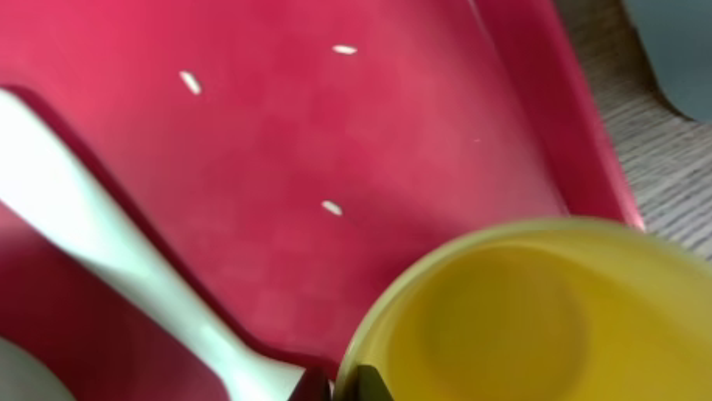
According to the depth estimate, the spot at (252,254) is 15 centimetres from the camera.
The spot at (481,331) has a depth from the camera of 13 centimetres.
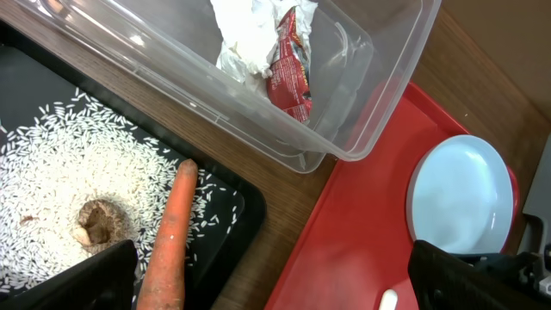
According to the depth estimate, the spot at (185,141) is 25 centimetres from the camera.
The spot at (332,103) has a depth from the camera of 32 centimetres.
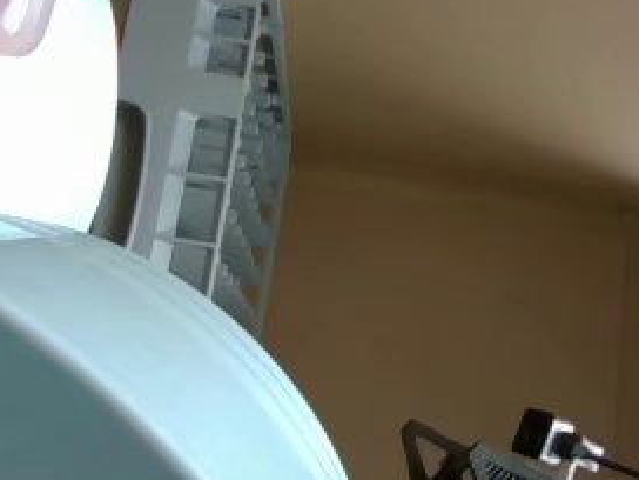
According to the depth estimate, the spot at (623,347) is 109 centimetres from the camera.
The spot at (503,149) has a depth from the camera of 99 centimetres.
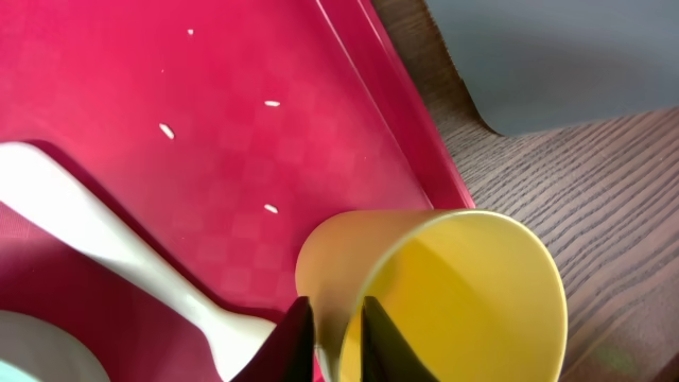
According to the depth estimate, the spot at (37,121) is 13 centimetres from the camera.
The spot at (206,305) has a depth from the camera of 15 centimetres.
